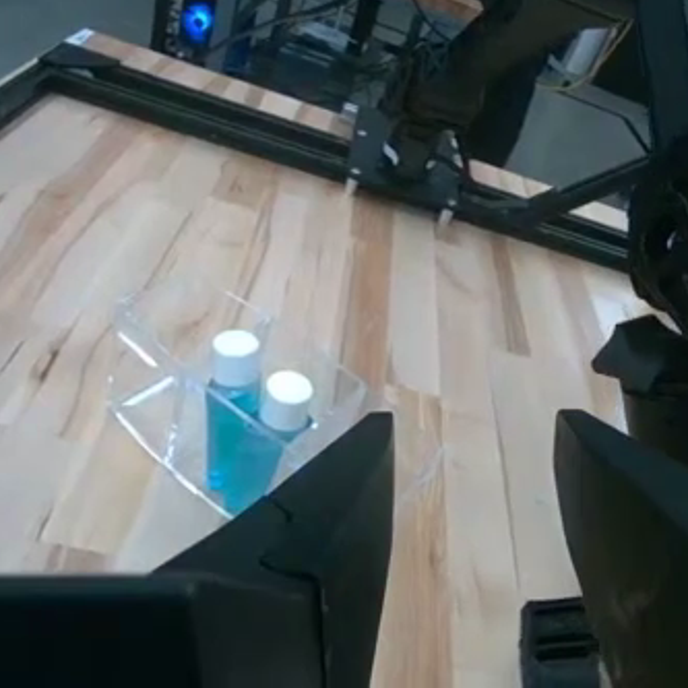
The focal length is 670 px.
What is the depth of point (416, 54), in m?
0.656
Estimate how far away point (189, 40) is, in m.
2.312
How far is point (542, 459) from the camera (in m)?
0.491
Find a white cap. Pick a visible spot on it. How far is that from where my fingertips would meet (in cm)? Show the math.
Where the fingertips would meet: at (483, 439), depth ≈ 11.0 cm
White cap: at (286, 397), depth ≈ 31.8 cm
Ahead = object depth - fingertip depth = 31.8 - 11.0 = 20.8 cm
Right of the fingertips ≈ -7.4 cm
Down from the fingertips ≈ 1.7 cm
Total distance = √(ahead² + right² + down²) = √(20.8² + (-7.4)² + 1.7²) = 22.1 cm
